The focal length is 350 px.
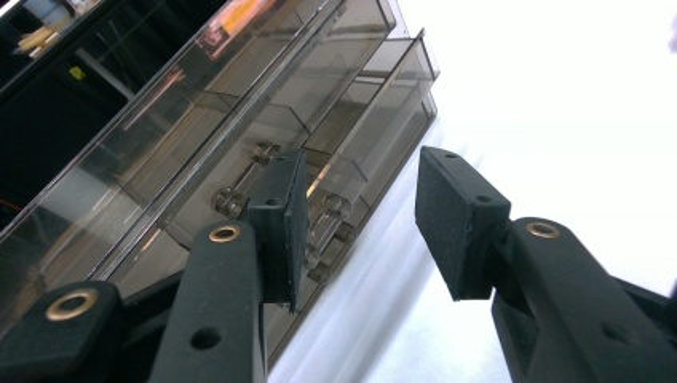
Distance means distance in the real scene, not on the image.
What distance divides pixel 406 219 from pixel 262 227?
5.26 inches

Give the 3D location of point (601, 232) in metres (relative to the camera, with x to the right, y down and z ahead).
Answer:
(0.114, 0.018, 0.149)

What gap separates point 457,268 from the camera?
0.277 feet

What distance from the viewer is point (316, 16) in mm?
150

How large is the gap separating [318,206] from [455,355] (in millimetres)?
92

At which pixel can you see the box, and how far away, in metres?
(240, 136), 0.139 metres

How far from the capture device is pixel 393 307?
17.4cm

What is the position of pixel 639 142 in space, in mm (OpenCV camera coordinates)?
(142, -23, 163)

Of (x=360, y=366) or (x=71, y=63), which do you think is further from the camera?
(x=71, y=63)

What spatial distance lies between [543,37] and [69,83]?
4.379 feet

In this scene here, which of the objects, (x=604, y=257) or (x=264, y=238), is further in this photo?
(x=604, y=257)

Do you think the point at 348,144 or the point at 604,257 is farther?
the point at 348,144

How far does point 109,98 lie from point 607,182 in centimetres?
143.0

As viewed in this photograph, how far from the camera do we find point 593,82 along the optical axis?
193mm

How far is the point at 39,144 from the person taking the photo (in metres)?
1.071

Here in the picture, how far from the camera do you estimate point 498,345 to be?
14.3 cm

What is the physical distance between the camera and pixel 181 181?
127 mm

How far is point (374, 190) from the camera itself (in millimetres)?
208
